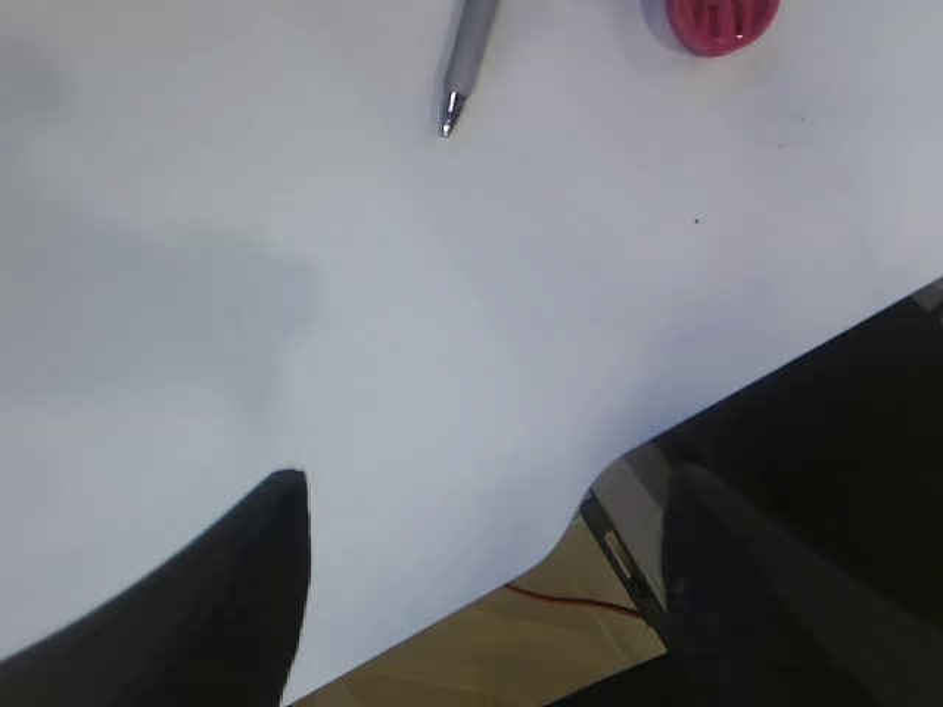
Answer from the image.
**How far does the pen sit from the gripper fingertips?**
The straight-line distance between the gripper tips and the pen is 0.195 meters.

